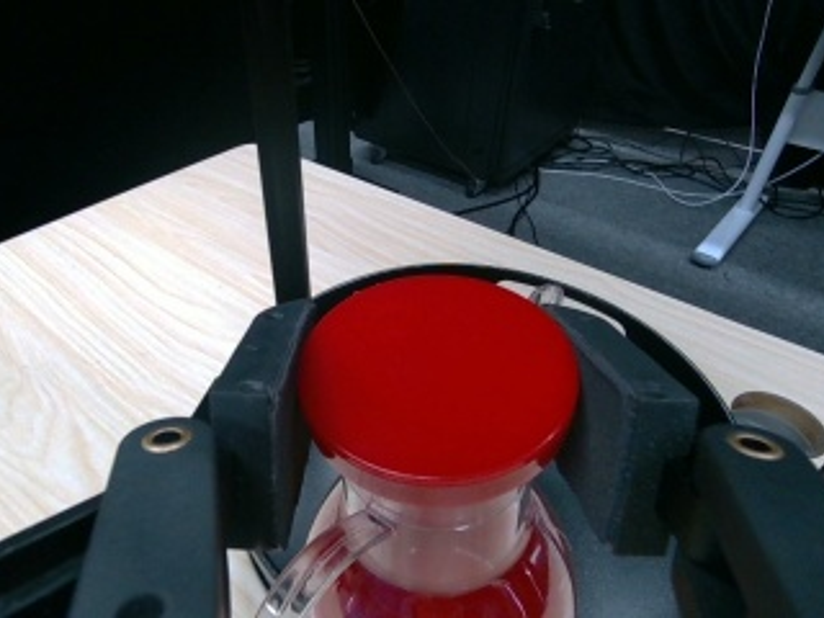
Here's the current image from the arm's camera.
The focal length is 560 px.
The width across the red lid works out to 4.0cm.
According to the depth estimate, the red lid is 8.0cm from the camera.
